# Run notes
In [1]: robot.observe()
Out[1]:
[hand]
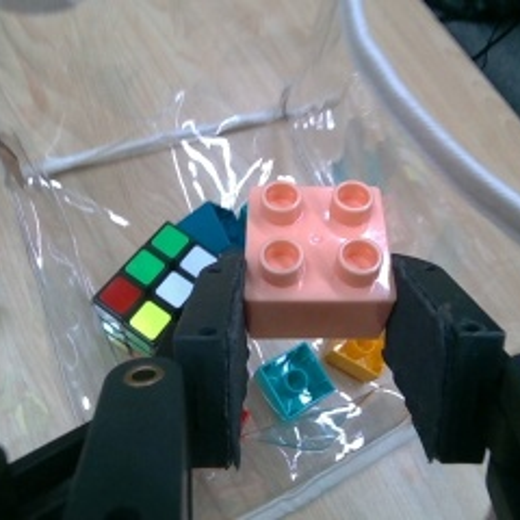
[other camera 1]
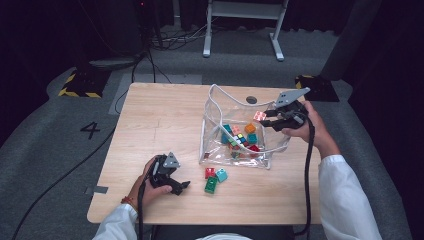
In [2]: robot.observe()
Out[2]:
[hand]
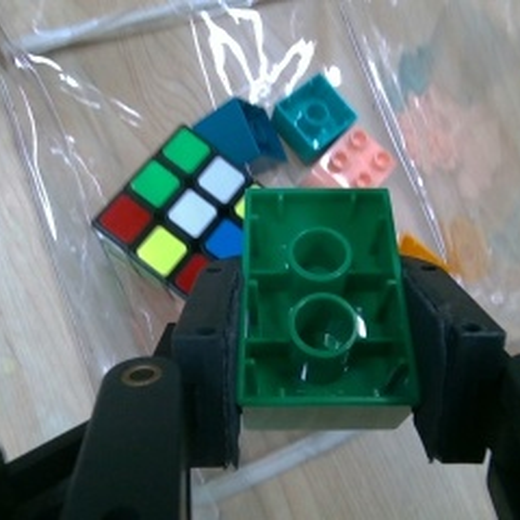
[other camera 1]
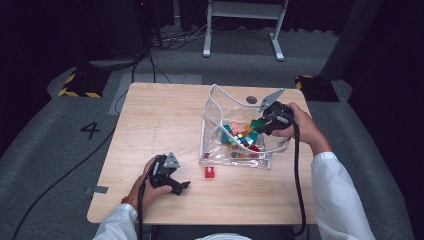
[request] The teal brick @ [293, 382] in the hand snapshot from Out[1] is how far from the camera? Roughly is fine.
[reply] about 10 inches
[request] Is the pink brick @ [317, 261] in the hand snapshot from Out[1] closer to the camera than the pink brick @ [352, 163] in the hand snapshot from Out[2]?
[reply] yes
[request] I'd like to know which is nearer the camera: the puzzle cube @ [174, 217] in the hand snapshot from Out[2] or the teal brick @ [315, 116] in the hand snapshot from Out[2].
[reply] the puzzle cube
